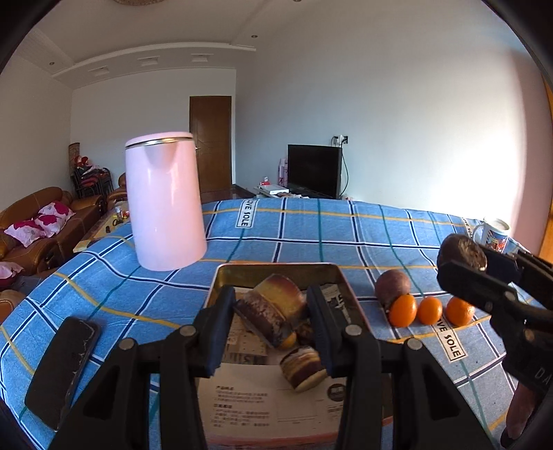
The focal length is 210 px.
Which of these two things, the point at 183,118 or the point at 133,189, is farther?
the point at 183,118

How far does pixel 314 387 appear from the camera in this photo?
0.15 m

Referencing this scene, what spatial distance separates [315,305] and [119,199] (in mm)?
3424

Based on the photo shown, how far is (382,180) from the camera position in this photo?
1386 mm

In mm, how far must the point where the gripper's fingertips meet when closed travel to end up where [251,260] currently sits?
223

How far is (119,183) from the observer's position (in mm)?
2956

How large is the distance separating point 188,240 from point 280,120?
2613 mm

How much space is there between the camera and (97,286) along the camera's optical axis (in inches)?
9.34

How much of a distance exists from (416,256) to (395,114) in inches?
51.57

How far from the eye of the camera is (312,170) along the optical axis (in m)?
1.84

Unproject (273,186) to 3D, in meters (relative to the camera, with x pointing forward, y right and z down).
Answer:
(2.405, 0.030, -0.588)

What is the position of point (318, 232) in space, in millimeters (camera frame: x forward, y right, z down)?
(419, 97, -10)

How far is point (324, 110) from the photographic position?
5.672 feet

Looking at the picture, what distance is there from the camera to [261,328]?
0.09 m

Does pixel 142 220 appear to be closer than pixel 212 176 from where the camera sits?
Yes

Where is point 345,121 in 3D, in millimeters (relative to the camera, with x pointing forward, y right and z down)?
(1550, 644, -997)

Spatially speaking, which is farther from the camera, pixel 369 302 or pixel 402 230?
pixel 402 230

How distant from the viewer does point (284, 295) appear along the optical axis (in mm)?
102

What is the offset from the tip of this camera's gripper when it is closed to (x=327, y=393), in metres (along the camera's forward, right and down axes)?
(0.010, 0.049, 0.099)

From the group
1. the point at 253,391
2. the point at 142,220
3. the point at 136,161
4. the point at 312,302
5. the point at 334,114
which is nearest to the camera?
the point at 312,302

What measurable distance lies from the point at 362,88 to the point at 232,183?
3.56 m

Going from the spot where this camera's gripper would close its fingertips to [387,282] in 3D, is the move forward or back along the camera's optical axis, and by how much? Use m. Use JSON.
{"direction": "forward", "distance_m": 0.097}

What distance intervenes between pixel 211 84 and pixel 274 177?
2625mm

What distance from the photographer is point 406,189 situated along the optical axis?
122.6 centimetres

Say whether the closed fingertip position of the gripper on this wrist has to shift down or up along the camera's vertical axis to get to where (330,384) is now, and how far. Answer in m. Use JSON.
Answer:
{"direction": "down", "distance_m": 0.096}

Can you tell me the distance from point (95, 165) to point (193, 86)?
95.61 inches

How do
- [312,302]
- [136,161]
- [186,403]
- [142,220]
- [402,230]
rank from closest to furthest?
[186,403] < [312,302] < [136,161] < [142,220] < [402,230]
